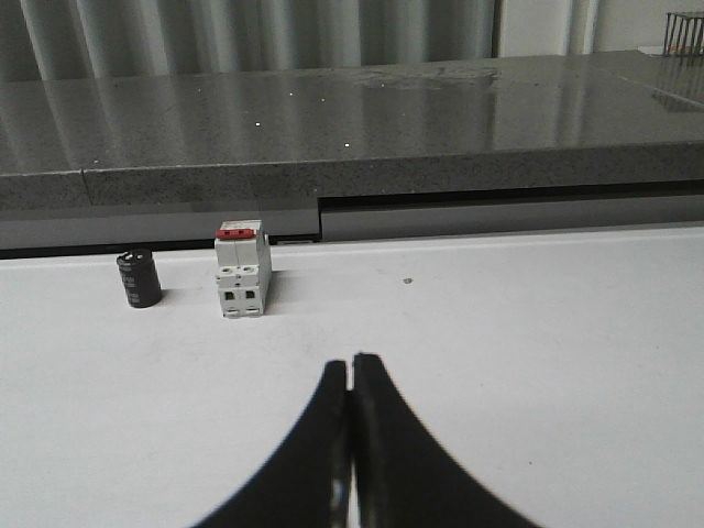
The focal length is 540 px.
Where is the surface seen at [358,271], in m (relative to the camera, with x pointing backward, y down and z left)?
(-0.530, 0.019, -0.009)

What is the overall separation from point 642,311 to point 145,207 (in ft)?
1.549

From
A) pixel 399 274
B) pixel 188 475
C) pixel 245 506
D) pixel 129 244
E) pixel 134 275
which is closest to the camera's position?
pixel 245 506

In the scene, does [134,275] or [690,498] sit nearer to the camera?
[690,498]

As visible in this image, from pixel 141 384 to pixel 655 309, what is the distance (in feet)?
1.331

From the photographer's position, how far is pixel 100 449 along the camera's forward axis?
0.342 m

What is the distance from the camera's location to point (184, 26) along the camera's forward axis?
1001mm

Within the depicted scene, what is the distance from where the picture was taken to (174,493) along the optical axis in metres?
0.310

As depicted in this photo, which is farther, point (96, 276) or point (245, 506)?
point (96, 276)

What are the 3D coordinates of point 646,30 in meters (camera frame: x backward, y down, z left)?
(-1.085, -0.439, -0.591)

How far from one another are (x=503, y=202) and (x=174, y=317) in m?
0.353

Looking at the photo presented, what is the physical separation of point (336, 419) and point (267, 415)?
0.290m

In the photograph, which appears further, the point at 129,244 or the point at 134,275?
the point at 129,244

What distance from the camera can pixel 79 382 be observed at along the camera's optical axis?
15.77 inches

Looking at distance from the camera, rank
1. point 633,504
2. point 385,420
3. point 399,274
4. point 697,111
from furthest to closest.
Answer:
1. point 697,111
2. point 399,274
3. point 633,504
4. point 385,420

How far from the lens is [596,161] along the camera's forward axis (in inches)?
21.06

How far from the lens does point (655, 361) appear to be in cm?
38.9

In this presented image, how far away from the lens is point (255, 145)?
23.16 inches

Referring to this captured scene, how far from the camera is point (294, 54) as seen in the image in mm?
1009

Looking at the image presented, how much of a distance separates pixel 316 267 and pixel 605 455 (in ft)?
0.997

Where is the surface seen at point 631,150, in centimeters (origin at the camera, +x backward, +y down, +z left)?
(-53.1, -9.8, -27.5)

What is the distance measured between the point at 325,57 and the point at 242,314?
70.2cm

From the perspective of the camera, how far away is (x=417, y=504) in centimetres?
6.4
